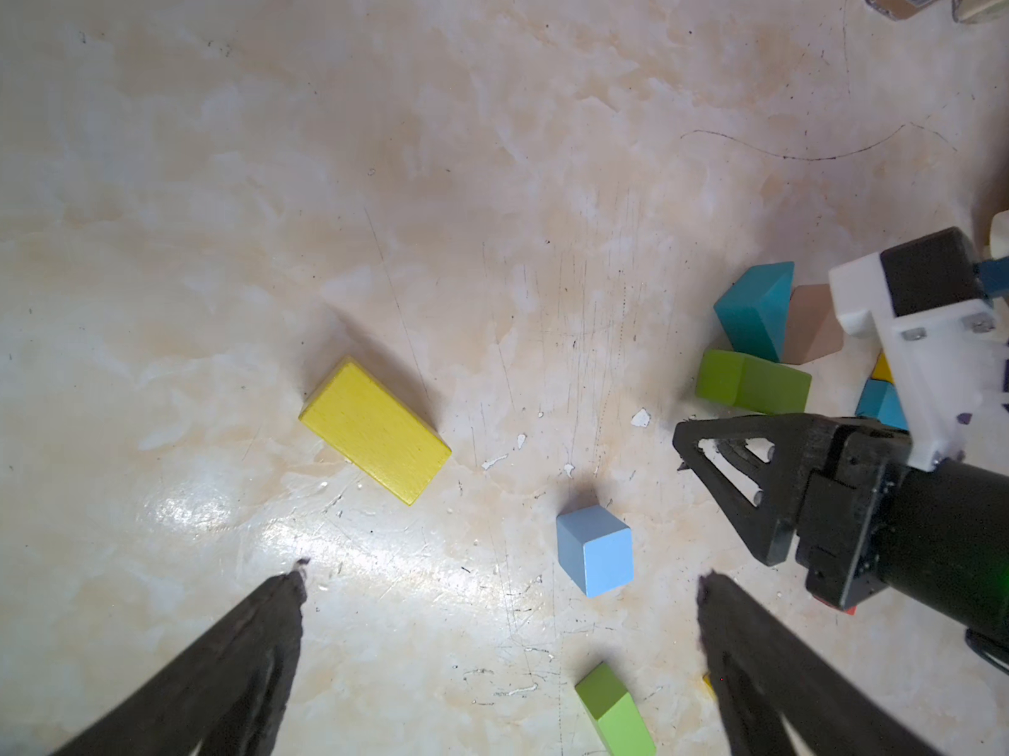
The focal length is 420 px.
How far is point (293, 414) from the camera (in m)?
0.192
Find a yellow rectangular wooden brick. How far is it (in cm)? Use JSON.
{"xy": [355, 416], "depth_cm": 17.2}
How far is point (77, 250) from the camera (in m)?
0.160
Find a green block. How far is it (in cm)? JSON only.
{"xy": [746, 382], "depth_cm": 24.6}
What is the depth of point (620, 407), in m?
0.251
